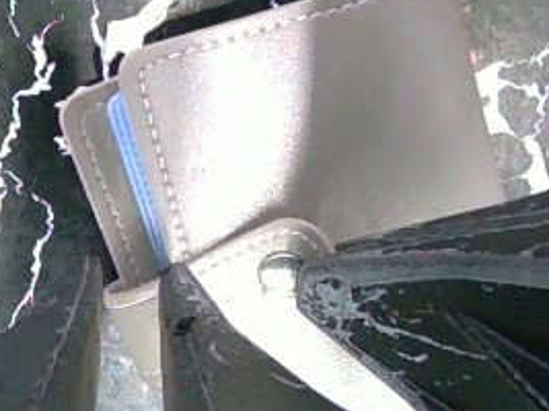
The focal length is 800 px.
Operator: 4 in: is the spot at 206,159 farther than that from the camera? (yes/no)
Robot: Yes.
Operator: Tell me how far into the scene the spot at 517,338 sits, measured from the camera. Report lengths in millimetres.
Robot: About 119 mm.
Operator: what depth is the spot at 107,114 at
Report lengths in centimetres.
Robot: About 15.6 cm.
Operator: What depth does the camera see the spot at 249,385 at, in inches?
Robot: About 3.5 in.
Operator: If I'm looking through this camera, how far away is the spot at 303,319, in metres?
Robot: About 0.172 m.
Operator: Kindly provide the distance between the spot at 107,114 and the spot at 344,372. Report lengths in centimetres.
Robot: About 7.5 cm.
